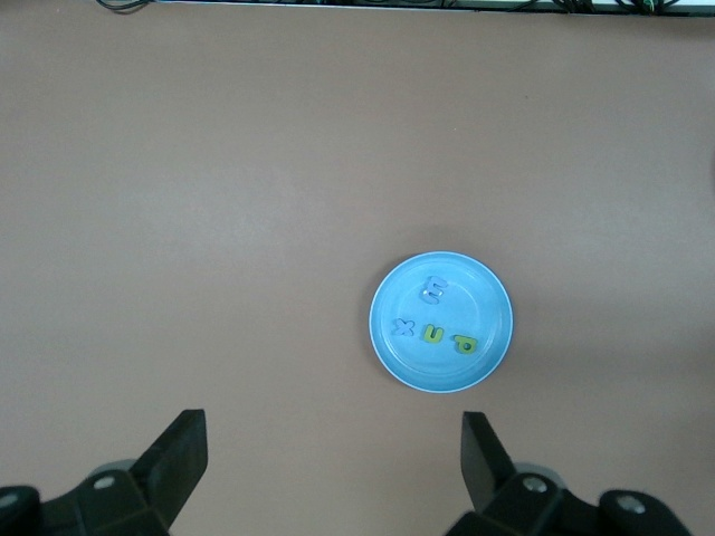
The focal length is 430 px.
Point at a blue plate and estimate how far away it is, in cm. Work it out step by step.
Position in the image: (440, 312)
Edges: (370, 322), (512, 322)
Size in pixels = 512 − 370 = 142 px
Actual size ≈ 19.9 cm
Distance = focal length × actual size ÷ size in pixels = 430 × 19.9 ÷ 142 = 60.3 cm
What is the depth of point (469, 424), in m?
0.141
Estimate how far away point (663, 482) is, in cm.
63.1
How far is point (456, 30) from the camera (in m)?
0.619
